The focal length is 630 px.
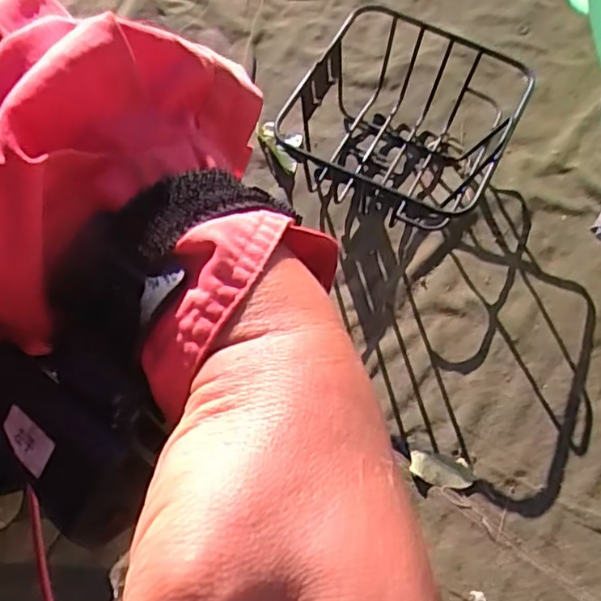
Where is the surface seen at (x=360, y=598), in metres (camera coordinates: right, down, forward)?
(0.012, 0.060, 0.125)

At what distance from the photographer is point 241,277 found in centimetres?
16.5

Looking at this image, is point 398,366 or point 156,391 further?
point 398,366

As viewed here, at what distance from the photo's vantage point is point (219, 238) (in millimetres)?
168

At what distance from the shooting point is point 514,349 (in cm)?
69.7

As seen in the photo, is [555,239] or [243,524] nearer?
[243,524]

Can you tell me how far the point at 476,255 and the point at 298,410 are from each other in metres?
0.64

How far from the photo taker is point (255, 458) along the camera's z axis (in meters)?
0.14

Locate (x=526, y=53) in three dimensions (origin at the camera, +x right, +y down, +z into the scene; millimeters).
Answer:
(296, -323, 832)

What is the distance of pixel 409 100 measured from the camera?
788 millimetres

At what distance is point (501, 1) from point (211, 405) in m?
0.86

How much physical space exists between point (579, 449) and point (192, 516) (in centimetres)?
63.2

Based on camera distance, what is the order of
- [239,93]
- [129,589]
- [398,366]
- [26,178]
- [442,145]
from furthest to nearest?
1. [442,145]
2. [398,366]
3. [239,93]
4. [26,178]
5. [129,589]

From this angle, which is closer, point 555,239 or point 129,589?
point 129,589

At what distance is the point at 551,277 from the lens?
729mm

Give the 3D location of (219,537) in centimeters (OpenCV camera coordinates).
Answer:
(-1.6, 4.8, 12.5)

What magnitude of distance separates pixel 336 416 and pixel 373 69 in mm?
740

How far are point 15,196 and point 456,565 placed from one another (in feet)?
1.94

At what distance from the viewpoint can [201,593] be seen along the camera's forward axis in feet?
0.39

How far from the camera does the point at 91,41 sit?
17.2 centimetres

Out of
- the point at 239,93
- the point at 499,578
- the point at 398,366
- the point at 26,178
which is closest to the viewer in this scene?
the point at 26,178

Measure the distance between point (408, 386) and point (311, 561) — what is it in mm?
574

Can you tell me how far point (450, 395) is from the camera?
2.244 feet
